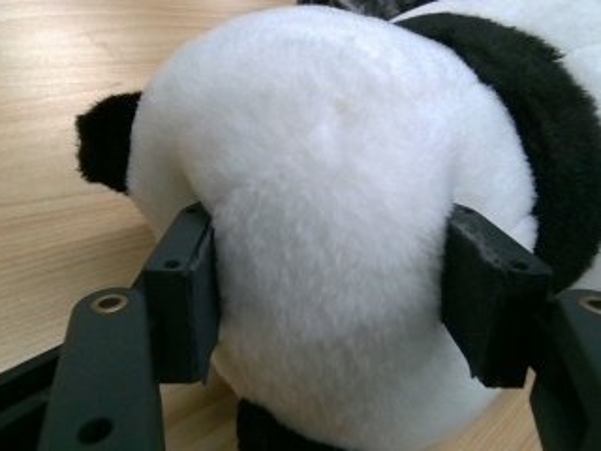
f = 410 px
Give the 3D distance separating point (216, 130) and point (577, 79). Roughly is fine.
It comes to 4 inches.
Tell me how far into the scene point (216, 130) sits, measured from the camera. Roughly is fine.
It's roughly 4 inches from the lens.
Point (406, 352) and point (571, 49): distance? Roughly is fine.
Somewhere around 4 inches.
